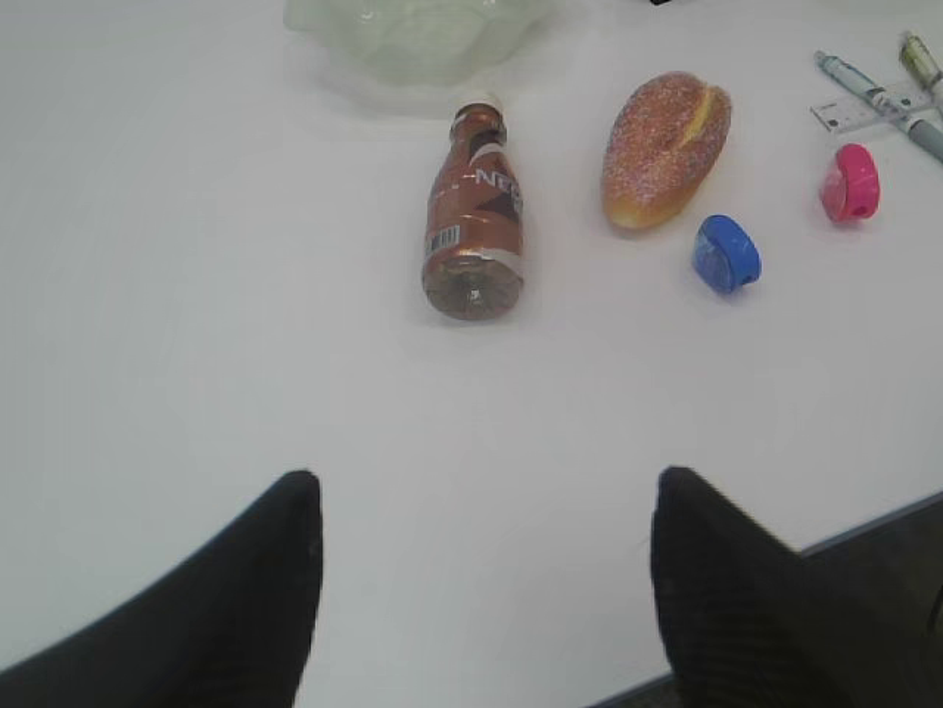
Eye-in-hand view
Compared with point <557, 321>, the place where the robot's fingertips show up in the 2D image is lower.
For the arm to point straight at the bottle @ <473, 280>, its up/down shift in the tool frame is 0.044 m down.
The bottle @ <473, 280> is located 0.281 m from the end effector's fingertips.
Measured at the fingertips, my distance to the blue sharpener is 0.309 m.
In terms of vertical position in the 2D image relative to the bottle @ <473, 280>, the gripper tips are further down.
